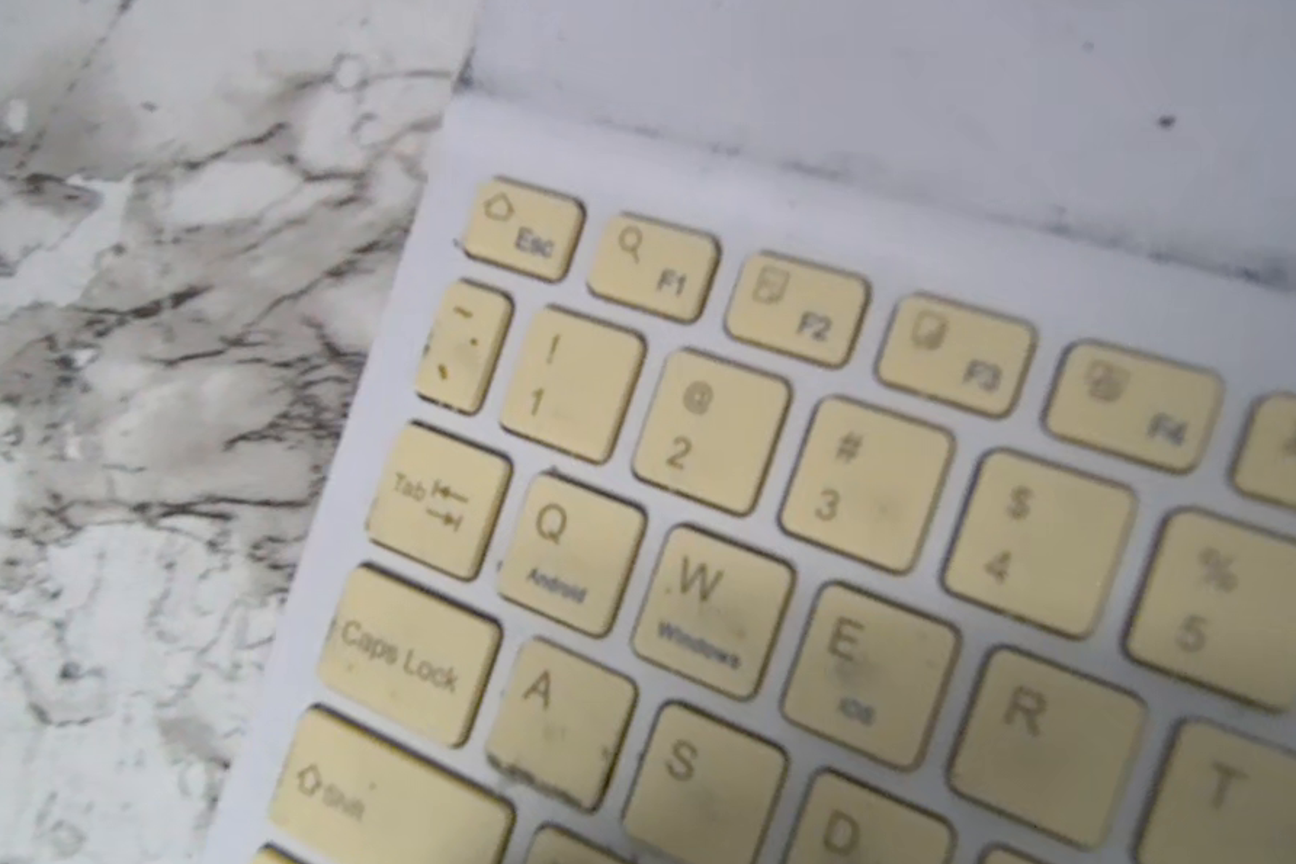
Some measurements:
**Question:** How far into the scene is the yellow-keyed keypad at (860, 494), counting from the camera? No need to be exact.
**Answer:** 9 centimeters.

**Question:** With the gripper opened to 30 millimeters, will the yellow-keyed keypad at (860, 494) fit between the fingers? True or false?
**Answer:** True.

